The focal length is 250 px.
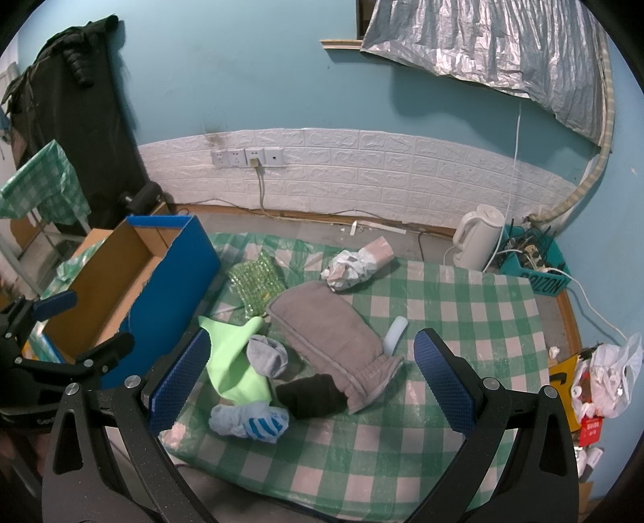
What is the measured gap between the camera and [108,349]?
0.113 meters

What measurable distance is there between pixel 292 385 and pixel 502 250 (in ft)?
3.242

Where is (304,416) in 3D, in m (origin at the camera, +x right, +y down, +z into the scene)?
(-0.008, 0.184, 0.253)

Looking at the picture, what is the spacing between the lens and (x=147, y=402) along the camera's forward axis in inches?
2.24

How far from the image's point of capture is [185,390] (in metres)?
0.079

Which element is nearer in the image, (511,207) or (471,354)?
(471,354)

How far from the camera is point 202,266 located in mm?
376

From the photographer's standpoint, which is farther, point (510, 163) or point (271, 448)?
point (510, 163)

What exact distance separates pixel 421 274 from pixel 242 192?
2.982ft

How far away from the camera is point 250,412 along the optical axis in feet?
0.756

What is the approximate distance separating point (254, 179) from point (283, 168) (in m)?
0.151

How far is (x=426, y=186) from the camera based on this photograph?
2.752 ft

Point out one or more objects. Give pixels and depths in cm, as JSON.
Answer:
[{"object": "light green cloth", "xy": [234, 362], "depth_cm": 29.9}, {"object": "blue-white sock", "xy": [252, 421], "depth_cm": 22.3}, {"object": "green checked cloth", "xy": [463, 322], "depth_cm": 33.9}, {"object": "black sock", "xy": [312, 396], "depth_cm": 25.4}, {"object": "grey-brown towel", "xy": [330, 334], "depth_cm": 30.1}, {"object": "grey sock", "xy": [268, 356], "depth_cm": 28.1}]

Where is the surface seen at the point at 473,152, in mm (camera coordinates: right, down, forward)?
(567, -380, 675)

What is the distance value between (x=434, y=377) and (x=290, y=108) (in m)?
0.884

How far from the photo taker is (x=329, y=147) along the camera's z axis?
2.717ft

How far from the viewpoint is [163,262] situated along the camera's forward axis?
0.954ft
